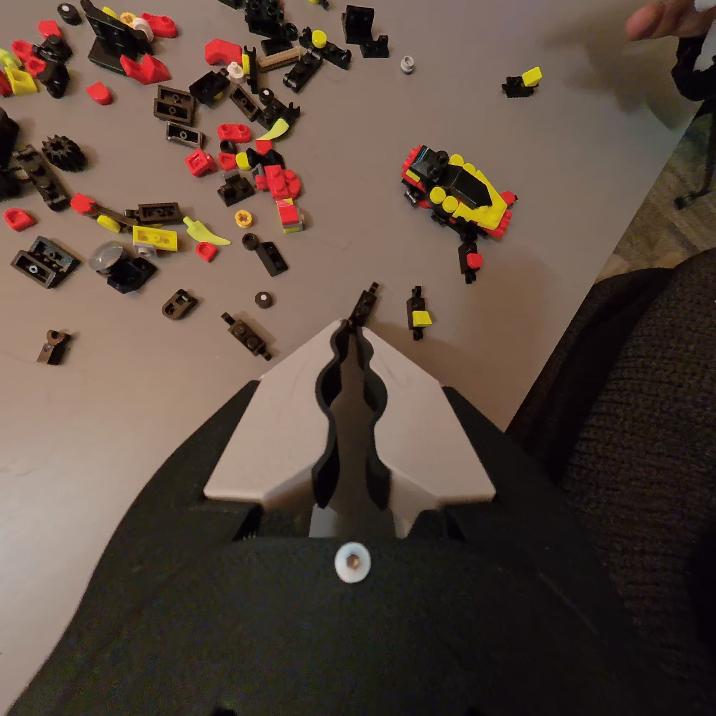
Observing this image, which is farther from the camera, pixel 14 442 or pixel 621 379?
pixel 621 379

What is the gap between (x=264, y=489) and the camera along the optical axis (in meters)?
0.07

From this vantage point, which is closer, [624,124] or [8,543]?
[8,543]

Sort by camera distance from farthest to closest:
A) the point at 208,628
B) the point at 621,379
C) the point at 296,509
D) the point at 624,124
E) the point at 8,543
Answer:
the point at 624,124 → the point at 621,379 → the point at 8,543 → the point at 296,509 → the point at 208,628

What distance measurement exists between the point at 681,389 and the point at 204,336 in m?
0.21

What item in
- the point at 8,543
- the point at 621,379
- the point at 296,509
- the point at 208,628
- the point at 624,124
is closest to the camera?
the point at 208,628

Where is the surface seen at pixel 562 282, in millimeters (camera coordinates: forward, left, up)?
(191, -129, 48)

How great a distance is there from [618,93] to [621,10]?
0.253 ft

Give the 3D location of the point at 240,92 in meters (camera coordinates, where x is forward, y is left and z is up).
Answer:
(0.155, 0.060, 0.137)

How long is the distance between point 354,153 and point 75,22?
140 mm

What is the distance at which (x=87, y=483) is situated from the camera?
0.397 ft

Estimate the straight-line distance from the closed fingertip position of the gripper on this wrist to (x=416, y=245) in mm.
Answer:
62

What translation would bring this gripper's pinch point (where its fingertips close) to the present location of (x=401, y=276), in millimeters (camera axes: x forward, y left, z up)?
(13, -24, 31)

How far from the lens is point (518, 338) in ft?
0.58

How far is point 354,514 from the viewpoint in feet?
0.47

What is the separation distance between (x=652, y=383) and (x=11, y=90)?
31.0 centimetres

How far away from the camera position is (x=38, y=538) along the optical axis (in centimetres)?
11.5

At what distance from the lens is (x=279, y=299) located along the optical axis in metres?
0.15

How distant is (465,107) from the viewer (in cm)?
19.0

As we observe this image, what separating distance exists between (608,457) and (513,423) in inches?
1.82

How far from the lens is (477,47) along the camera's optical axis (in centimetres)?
19.8

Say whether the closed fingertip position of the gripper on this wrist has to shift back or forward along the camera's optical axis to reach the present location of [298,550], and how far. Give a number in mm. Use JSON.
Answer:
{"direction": "back", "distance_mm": 101}

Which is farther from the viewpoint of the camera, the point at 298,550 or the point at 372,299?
the point at 372,299

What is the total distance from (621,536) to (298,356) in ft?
0.49

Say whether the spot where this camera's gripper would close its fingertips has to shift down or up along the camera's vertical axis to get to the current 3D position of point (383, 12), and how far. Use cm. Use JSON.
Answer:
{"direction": "up", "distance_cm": 19.8}

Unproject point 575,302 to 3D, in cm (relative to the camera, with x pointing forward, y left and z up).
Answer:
(19.1, -13.8, 3.5)

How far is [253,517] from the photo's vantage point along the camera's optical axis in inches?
2.39
